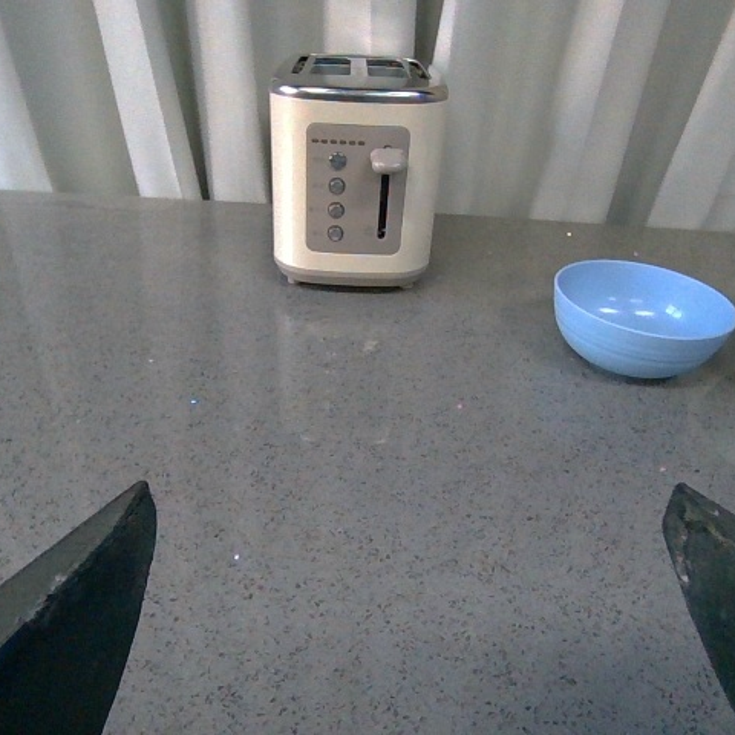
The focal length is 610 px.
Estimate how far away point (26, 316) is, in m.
0.525
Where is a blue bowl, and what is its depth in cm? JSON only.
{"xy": [646, 317], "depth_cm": 51.9}
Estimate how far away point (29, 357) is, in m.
0.467
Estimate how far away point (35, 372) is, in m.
0.450
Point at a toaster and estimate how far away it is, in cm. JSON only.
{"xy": [359, 170], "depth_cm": 50.9}
